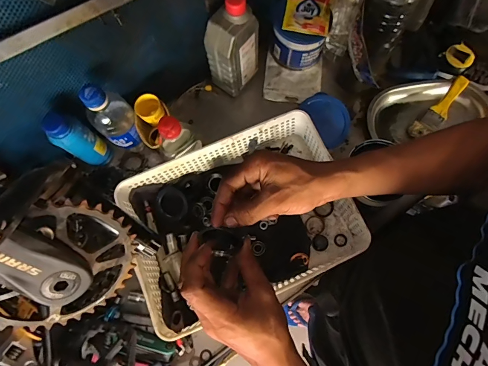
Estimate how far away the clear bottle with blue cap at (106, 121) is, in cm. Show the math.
Endpoints: (79, 91), (143, 146)
True size ≈ 13.4 cm
Size in the image = sqrt((143 - 79)^2 + (146 - 91)^2) = 84 px
Focal length ≈ 330 px
Depth = focal length * true size / size in the image = 330 * 13.4 / 84 = 52.6 cm
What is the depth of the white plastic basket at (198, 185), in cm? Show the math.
Endpoints: (142, 290), (355, 203)
True size ≈ 36.8 cm
Size in the image = sqrt((355 - 142)^2 + (290 - 203)^2) = 230 px
Depth = focal length * true size / size in the image = 330 * 36.8 / 230 = 52.8 cm
